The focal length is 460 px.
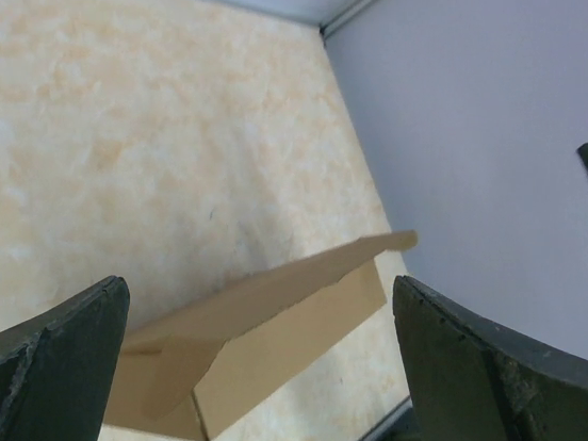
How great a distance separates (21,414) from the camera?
8.0cm

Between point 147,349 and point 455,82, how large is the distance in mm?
761

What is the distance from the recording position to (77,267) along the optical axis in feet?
1.46

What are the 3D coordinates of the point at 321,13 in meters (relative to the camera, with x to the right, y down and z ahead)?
(0.053, -0.420, 0.946)

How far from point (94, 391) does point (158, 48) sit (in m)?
0.59

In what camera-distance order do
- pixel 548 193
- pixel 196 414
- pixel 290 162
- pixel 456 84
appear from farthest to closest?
pixel 456 84, pixel 548 193, pixel 290 162, pixel 196 414

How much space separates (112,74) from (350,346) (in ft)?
1.67

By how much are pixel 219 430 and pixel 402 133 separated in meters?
0.77

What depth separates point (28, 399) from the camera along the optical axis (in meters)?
0.08

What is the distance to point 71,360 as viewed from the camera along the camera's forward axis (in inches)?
4.00

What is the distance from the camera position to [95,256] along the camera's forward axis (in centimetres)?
46.2

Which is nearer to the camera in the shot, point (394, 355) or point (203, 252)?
point (203, 252)

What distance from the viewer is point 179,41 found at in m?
0.65

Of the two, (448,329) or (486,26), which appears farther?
(486,26)

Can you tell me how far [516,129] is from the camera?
2.682 ft

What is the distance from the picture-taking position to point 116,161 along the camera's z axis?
0.52 meters

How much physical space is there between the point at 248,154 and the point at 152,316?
0.950ft

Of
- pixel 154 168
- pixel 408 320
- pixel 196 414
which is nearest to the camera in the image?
pixel 408 320

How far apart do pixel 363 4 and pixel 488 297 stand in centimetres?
62.3

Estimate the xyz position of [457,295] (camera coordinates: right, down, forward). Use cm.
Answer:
(31.8, 14.8, 92.5)

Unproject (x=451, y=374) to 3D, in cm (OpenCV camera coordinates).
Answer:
(3.5, 3.5, 10.6)

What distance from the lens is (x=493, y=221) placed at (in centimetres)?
86.3

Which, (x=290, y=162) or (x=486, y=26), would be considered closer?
(x=290, y=162)
